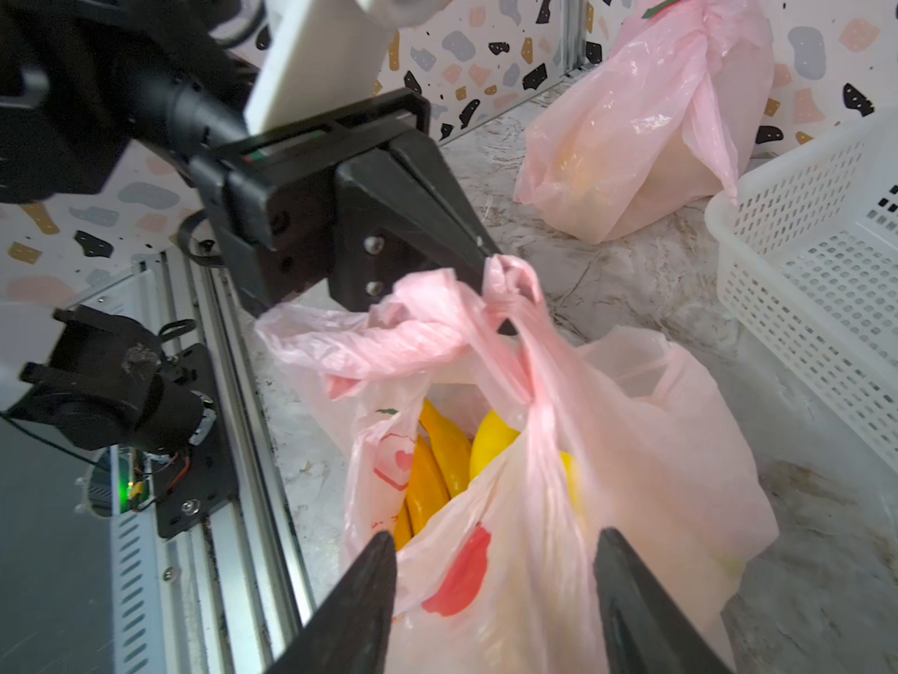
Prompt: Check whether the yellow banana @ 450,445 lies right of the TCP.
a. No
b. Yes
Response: a

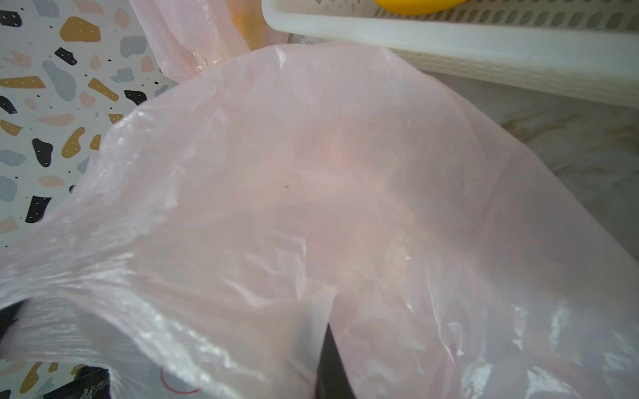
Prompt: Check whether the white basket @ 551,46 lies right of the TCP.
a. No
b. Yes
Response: b

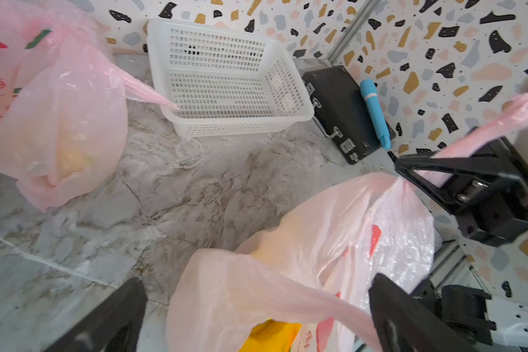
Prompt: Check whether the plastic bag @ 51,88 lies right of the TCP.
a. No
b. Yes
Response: a

